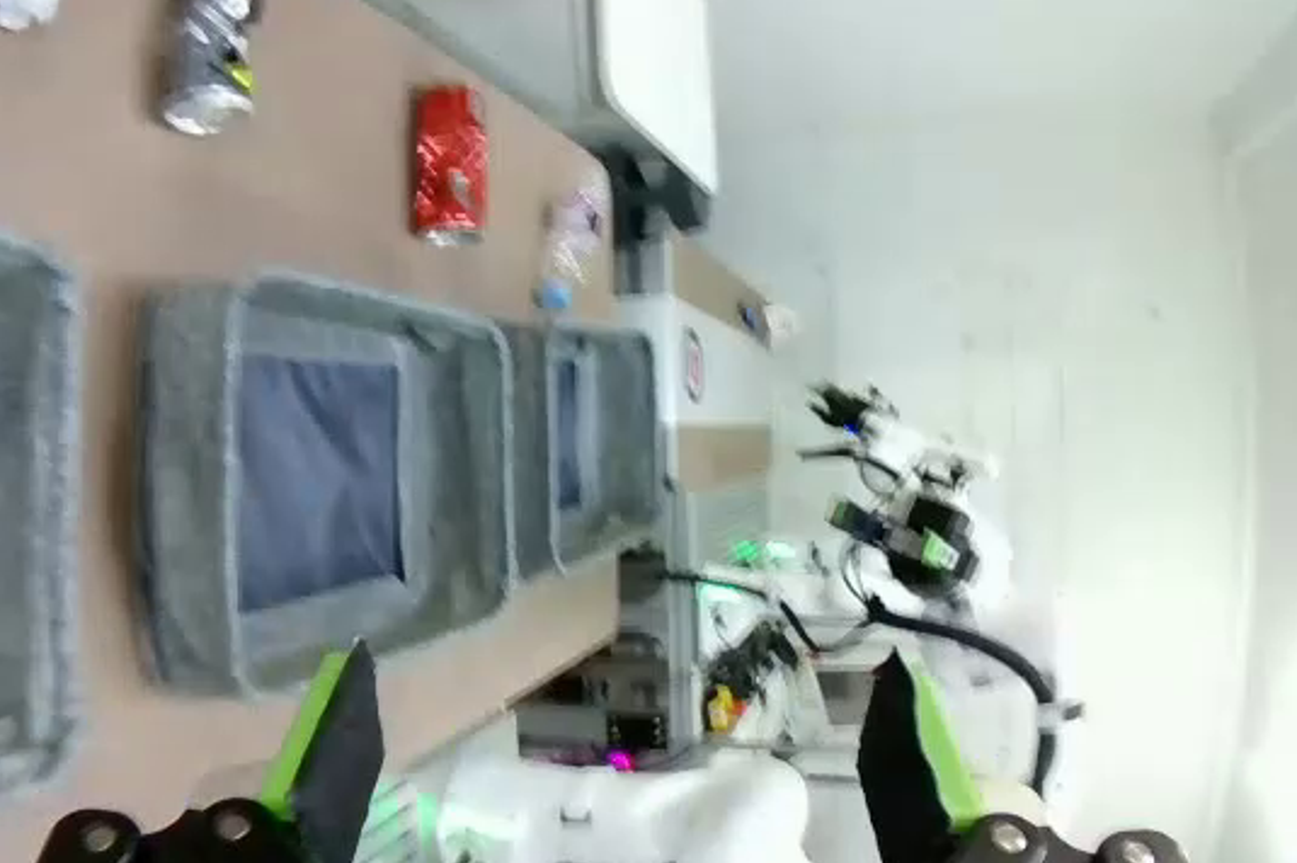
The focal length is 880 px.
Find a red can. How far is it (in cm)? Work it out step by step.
Pixel: (452, 127)
Edges: (415, 164), (486, 164)
Size in the image = 486 − 415 = 71 px
True size ≈ 5.6 cm
Depth = focal length × true size / size in the image = 880 × 5.6 / 71 = 69.4 cm
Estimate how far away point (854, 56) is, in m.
2.95
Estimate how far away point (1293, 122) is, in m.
2.13
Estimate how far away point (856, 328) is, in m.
3.50
